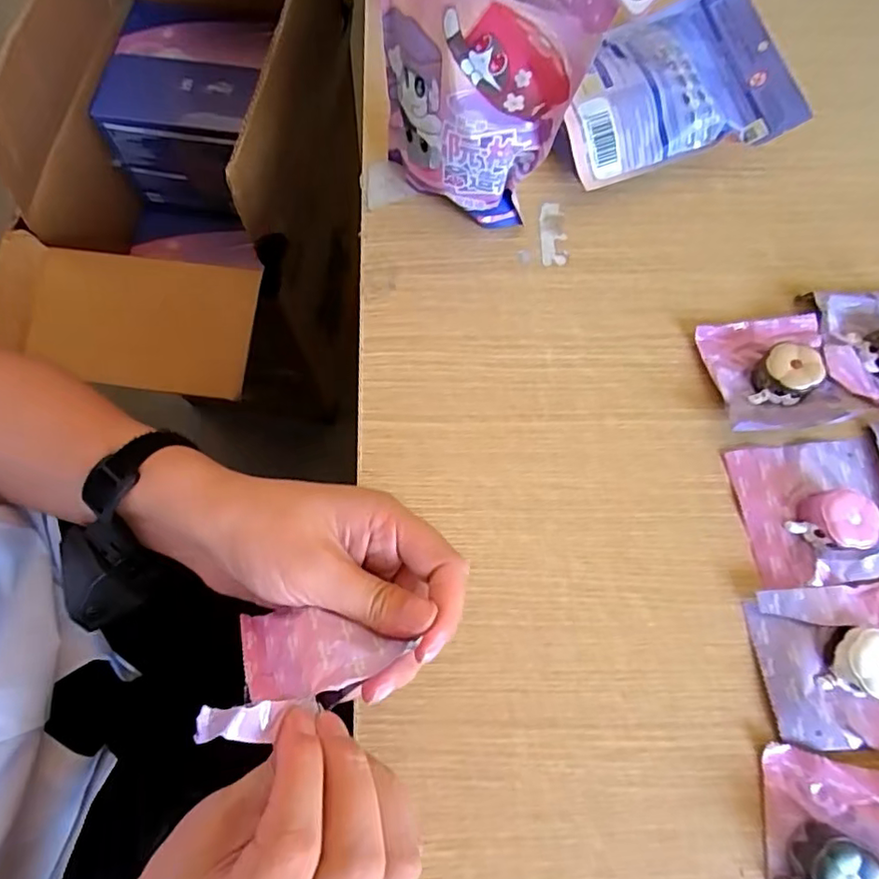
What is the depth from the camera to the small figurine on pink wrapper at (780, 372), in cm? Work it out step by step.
Edge pixels: (695, 329), (866, 410)
True span across the view ≈ 11.8 cm
Apparent span = √((866 − 695)² + (410 − 329)²) = 189 px
Focal length ≈ 570 px
Distance from the camera = focal length × true span ÷ apparent span = 570 × 11.8 ÷ 189 = 35.6 cm
